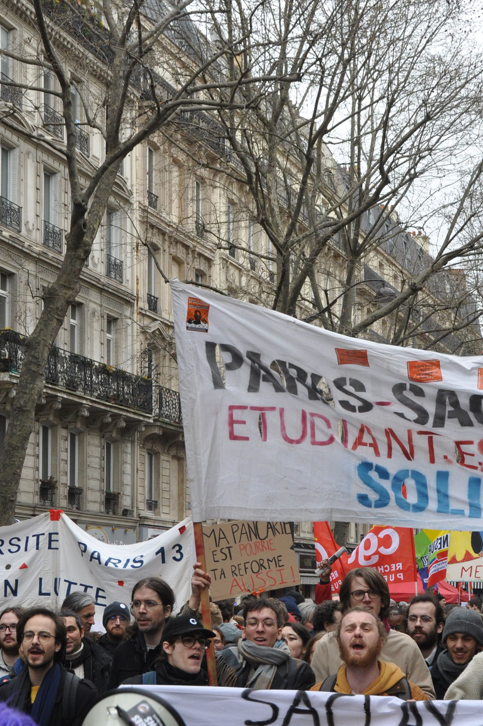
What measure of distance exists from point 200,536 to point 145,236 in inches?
1132

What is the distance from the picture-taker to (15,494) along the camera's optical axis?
13.4 m

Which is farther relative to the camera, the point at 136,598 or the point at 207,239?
the point at 207,239

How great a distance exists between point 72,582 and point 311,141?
1036 cm

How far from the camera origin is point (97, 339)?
103 ft

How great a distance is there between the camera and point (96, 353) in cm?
3137

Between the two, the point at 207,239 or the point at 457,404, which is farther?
the point at 207,239

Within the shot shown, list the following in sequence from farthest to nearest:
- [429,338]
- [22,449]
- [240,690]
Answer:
[429,338] → [22,449] → [240,690]

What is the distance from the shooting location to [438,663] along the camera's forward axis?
6.82 meters

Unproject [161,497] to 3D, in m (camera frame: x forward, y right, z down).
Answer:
(33.99, -2.32, 3.89)

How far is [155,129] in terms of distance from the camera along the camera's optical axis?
1425 centimetres

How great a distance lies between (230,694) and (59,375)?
2422 cm

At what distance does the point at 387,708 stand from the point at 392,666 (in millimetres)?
252

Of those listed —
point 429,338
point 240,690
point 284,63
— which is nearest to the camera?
point 240,690

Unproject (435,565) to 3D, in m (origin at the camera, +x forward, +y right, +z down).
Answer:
(15.86, 2.64, 2.75)

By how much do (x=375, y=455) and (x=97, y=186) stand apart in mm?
9442

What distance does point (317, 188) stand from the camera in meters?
21.1

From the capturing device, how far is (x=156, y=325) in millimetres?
34219

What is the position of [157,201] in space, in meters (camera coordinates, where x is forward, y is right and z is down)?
(34.16, -2.39, -4.62)

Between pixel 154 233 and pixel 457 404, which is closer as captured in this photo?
pixel 457 404

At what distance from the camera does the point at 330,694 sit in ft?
14.9

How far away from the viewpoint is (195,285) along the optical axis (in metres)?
6.39

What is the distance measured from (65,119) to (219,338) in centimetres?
885
